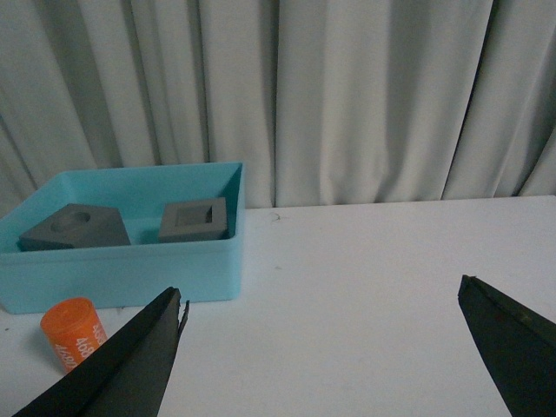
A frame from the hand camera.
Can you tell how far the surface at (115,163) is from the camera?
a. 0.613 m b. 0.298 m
a. 0.613 m
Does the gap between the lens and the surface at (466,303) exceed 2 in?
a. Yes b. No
a. Yes
